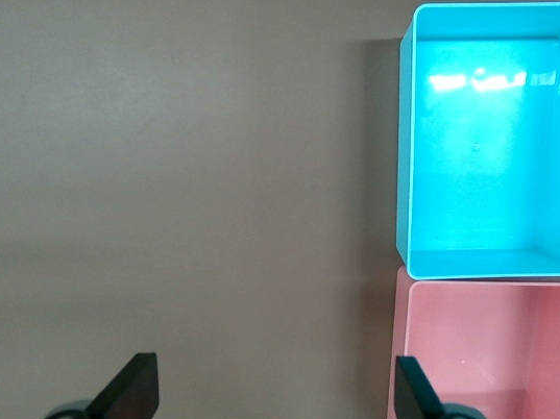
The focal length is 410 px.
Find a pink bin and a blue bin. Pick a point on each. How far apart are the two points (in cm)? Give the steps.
Pink bin: pixel (500, 346), depth ≈ 61.9 cm
Blue bin: pixel (509, 84), depth ≈ 55.3 cm
Offset across the image ≈ 38.3 cm
Depth offset = 61.9 − 55.3 = 6.6 cm
Distance = √(offset across the image² + depth offset²) = √(38.3² + 6.6²) = 38.9 cm
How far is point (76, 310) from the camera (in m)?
0.60
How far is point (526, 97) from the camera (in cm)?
55.6
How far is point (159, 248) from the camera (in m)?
0.59
